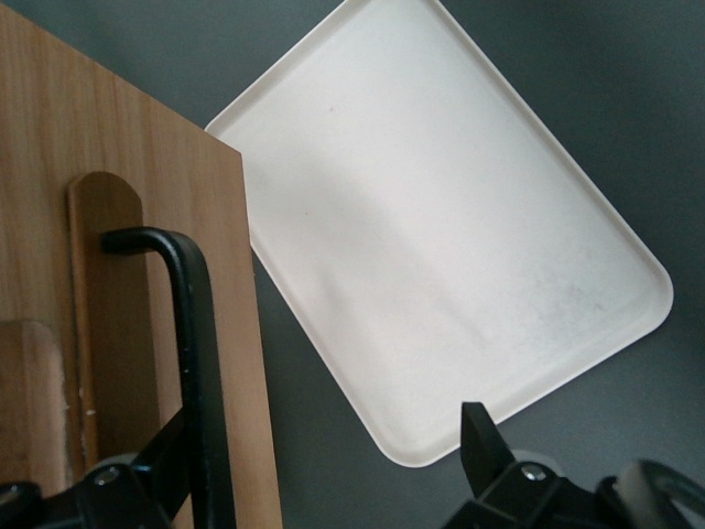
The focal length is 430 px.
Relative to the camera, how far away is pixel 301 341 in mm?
404

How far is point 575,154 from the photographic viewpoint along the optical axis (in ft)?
1.123

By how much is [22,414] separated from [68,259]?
1.89 inches

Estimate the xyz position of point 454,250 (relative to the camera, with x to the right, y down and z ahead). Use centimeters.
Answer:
(8.3, -1.2, 36.7)

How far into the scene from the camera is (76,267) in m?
0.137

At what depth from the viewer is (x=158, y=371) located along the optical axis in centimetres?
16.0

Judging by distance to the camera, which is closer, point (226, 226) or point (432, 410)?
point (226, 226)

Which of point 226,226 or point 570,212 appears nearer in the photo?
point 226,226

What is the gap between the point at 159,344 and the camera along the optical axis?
16.5 centimetres

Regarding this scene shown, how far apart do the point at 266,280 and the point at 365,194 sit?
0.128 meters

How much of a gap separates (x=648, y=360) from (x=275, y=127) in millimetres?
382

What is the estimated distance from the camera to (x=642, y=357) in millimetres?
326

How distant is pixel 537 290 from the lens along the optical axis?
0.348 metres

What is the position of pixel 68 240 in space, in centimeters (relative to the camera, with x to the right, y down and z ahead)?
(-9.5, -0.8, 13.9)

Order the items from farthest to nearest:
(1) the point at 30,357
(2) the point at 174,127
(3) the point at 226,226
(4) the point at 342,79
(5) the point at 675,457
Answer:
1. (4) the point at 342,79
2. (5) the point at 675,457
3. (3) the point at 226,226
4. (2) the point at 174,127
5. (1) the point at 30,357

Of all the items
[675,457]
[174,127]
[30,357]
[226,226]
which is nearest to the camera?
[30,357]

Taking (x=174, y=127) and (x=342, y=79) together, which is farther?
(x=342, y=79)

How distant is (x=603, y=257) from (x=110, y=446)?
0.346 meters

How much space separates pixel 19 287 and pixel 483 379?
0.323m

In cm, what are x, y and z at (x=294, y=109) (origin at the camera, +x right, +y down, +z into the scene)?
(-6.1, -15.1, 41.2)

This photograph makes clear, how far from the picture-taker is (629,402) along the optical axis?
0.328 metres

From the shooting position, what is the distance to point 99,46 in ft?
1.567

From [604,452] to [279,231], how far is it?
0.335 meters
